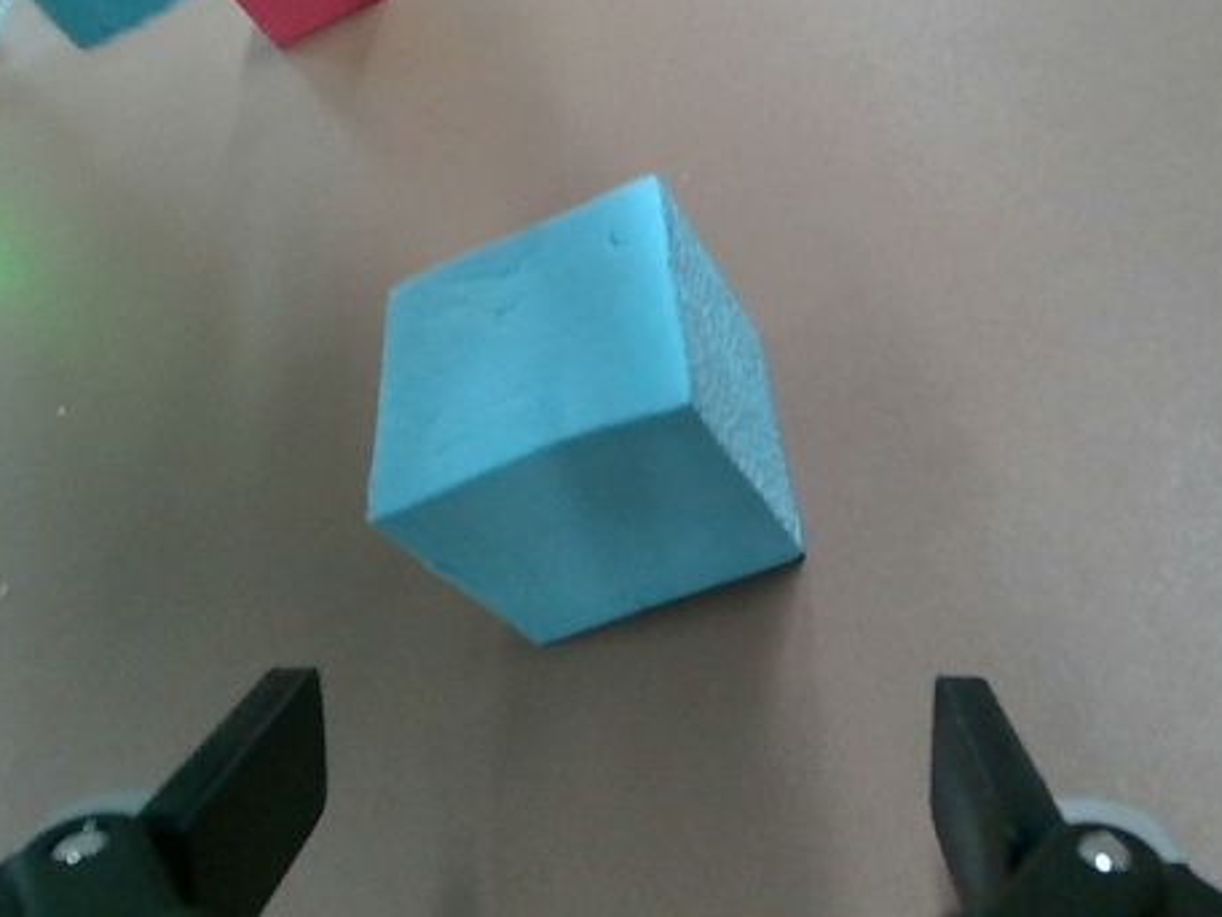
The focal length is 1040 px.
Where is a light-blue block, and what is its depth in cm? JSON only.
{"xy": [577, 462], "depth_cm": 17.7}
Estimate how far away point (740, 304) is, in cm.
25.7
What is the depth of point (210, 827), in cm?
11.5
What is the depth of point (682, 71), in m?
0.324
